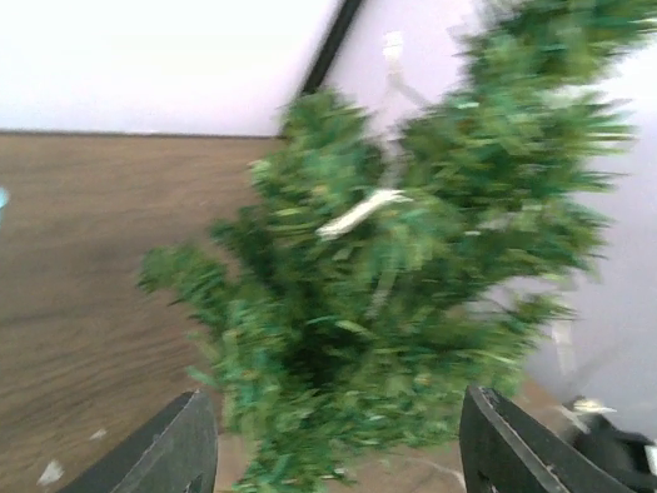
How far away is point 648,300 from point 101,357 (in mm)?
698

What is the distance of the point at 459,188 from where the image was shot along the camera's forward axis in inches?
7.08

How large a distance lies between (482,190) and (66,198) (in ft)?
1.791

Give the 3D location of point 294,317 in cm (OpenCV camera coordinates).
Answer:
(-1.6, 3.3, 22.8)

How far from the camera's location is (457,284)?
0.686 feet

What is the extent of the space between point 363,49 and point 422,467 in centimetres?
72.5

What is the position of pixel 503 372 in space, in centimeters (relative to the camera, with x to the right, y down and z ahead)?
(7.1, 5.1, 19.7)

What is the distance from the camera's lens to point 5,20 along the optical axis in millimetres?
574

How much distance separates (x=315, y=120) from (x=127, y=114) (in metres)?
0.649

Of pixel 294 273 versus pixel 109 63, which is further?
pixel 109 63

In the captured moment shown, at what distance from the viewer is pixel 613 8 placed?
148mm

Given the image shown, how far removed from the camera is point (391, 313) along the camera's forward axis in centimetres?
21.2

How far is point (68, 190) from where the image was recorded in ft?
1.948

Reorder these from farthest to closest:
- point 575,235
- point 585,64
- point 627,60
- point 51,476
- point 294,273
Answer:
point 627,60, point 51,476, point 294,273, point 575,235, point 585,64

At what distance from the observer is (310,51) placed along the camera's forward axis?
943 mm

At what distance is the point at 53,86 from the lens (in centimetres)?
66.4

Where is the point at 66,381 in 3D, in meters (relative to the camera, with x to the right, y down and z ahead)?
(-0.220, 0.113, 0.414)

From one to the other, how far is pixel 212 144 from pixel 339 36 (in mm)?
327

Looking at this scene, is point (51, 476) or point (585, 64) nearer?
point (585, 64)

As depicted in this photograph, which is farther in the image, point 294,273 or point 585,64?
point 294,273

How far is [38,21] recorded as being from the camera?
1.959 ft

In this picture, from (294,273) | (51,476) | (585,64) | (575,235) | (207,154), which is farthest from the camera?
(207,154)

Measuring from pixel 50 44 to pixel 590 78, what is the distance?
2.211ft
